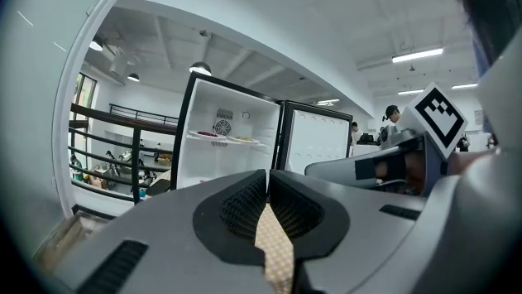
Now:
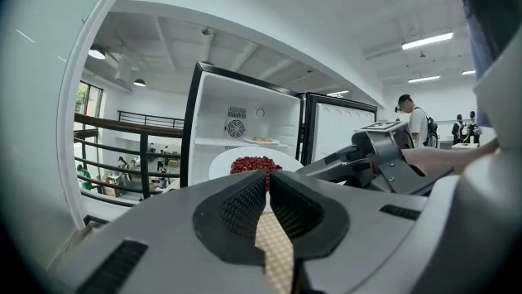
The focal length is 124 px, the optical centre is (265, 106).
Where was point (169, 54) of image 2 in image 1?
[165, 51]
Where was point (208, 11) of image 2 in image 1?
[206, 15]
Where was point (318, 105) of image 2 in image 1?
[294, 112]
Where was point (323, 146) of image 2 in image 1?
[296, 147]
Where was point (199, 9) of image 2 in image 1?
[199, 13]
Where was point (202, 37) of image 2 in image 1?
[199, 38]
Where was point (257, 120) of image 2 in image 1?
[242, 122]
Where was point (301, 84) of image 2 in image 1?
[293, 89]
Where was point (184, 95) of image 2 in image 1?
[176, 93]
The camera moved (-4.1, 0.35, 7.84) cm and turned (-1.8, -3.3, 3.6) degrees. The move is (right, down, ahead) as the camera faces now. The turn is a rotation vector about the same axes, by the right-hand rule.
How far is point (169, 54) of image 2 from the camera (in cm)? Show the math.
Match in image 1: (165, 51)
Lens distortion: too large to triangulate
Estimated depth ≈ 355.6 cm
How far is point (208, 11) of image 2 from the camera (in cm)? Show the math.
Match in image 1: (206, 15)
Lens distortion: too large to triangulate
Estimated depth ≈ 106.7 cm
